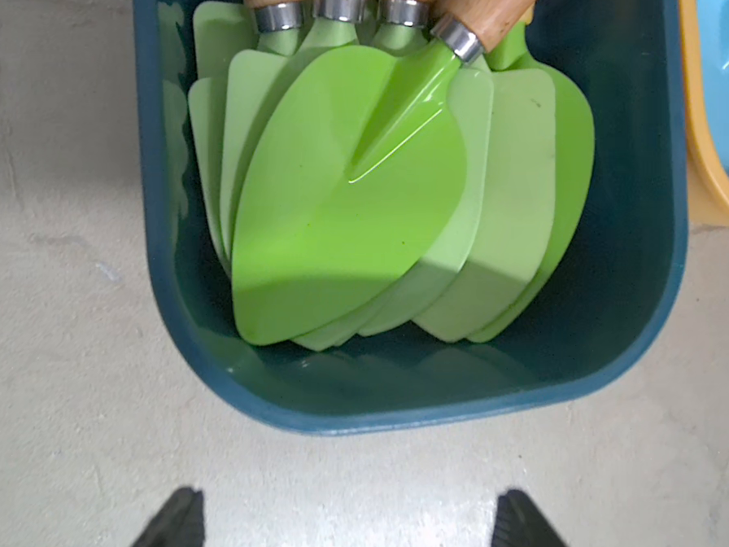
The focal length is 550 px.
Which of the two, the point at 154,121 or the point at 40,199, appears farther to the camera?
the point at 40,199

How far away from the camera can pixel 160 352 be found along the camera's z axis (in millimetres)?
200

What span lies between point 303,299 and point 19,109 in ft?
0.382

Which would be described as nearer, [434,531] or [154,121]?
[154,121]

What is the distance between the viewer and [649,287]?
17.8cm

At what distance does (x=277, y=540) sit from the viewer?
8.43 inches

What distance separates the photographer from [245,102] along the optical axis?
175 millimetres

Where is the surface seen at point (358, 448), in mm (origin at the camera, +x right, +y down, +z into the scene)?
(-3, 62, 219)

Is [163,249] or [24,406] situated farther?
[24,406]

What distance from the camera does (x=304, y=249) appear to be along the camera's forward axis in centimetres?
17.9

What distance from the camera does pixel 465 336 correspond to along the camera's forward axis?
0.204m

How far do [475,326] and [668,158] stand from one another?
3.25 inches

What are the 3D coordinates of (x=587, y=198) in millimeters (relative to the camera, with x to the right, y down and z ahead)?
(84, -27, 205)

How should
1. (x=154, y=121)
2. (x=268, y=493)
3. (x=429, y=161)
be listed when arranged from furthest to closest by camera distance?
(x=268, y=493) > (x=429, y=161) > (x=154, y=121)

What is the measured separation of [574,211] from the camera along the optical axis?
0.197 m

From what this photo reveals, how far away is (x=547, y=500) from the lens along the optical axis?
0.241 meters

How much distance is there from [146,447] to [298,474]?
2.18 inches

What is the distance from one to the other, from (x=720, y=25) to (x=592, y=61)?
5.3cm

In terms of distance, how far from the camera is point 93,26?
18.7 cm

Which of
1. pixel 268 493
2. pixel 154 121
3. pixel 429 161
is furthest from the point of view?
pixel 268 493

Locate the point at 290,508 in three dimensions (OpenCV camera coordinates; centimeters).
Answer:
(-2.8, 8.0, 21.4)

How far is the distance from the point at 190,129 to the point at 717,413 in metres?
0.255

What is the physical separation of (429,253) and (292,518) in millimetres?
106
